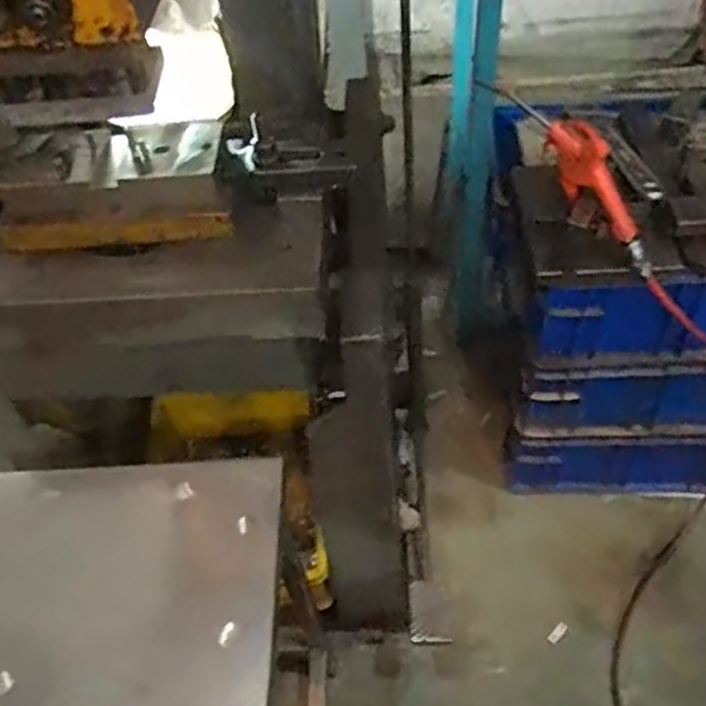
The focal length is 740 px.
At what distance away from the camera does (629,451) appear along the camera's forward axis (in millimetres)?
1107

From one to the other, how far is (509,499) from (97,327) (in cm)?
77.6

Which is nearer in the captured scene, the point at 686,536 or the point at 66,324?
the point at 66,324

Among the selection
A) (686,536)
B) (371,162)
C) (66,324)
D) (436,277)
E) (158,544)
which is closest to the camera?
(66,324)

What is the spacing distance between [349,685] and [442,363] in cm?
58.5

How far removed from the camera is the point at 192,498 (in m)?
0.667

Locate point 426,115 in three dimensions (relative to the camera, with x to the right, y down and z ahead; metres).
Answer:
(0.183, -0.591, 1.835)

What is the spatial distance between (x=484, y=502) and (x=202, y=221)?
750 mm

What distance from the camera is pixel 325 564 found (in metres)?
0.966

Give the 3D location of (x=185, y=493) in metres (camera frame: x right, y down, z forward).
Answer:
(-0.149, 0.125, 0.654)

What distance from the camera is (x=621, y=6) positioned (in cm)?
164.0

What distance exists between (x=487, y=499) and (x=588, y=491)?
161 mm

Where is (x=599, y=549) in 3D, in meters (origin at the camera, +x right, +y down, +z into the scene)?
(0.376, 0.300, 1.124)

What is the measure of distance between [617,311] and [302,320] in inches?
17.00

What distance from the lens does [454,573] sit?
44.64 inches

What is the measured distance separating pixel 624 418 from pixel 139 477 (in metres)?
0.667

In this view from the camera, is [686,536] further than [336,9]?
No

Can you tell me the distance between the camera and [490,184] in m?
1.175

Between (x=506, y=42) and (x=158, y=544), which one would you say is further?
(x=506, y=42)

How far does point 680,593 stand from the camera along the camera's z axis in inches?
41.92

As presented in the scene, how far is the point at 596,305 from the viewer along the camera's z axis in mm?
875

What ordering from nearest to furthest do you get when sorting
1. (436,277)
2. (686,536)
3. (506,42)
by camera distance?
(686,536)
(436,277)
(506,42)

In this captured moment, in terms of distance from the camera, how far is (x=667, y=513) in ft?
3.760
